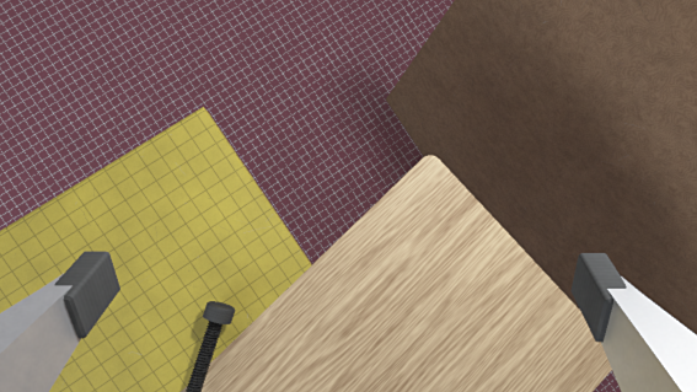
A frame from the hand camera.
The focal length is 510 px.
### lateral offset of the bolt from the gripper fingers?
Measured sideways from the fingers, the position of the bolt is 12.8 centimetres left.

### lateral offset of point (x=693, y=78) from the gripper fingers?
Measured sideways from the fingers, the position of point (x=693, y=78) is 27.2 centimetres right.

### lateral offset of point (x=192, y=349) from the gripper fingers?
Measured sideways from the fingers, the position of point (x=192, y=349) is 14.5 centimetres left.

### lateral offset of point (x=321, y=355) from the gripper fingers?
Measured sideways from the fingers, the position of point (x=321, y=355) is 4.3 centimetres left.

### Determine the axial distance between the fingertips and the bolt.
Ignoring sideways offset, the bolt is ahead of the fingertips along the tool axis by 19.9 centimetres.

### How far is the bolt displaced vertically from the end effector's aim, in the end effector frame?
The gripper-frame vertical offset from the gripper line to the bolt comes out to 22.8 centimetres down.

